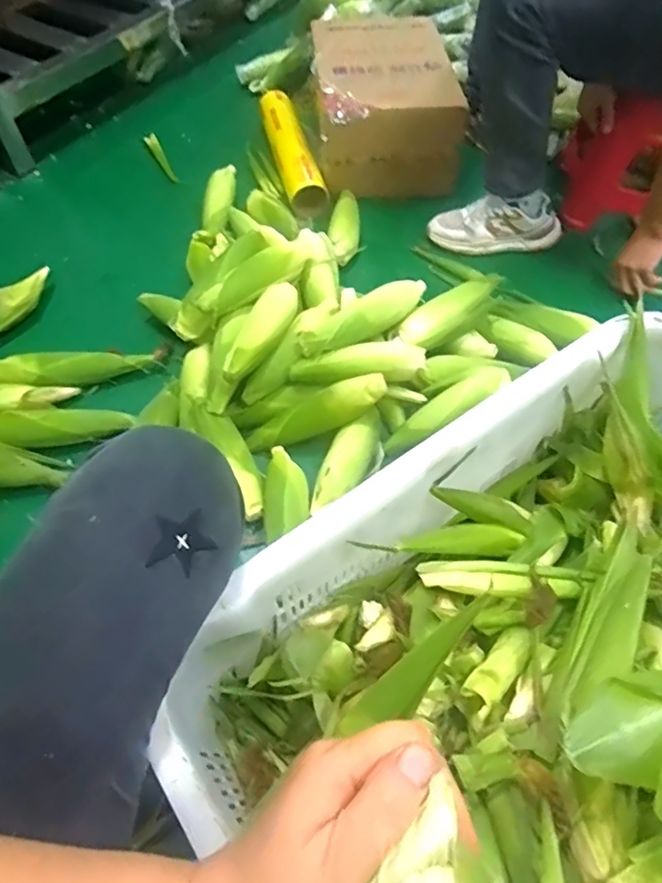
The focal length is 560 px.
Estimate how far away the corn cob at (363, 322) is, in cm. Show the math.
Opposite edges: (301, 351), (425, 287)
Actual span: about 23.6 cm
Span in pixels = sqrt((425 - 301)^2 + (351 - 287)^2) = 140 px
Distance from the camera = focal length * actual span / span in pixels = 560 * 23.6 / 140 = 94.4 cm
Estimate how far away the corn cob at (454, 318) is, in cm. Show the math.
Opposite edges: (398, 336), (498, 280)
Actual span: about 20.5 cm
Span in pixels = sqrt((498 - 398)^2 + (336 - 280)^2) = 115 px
Distance from the camera = focal length * actual span / span in pixels = 560 * 20.5 / 115 = 99.8 cm
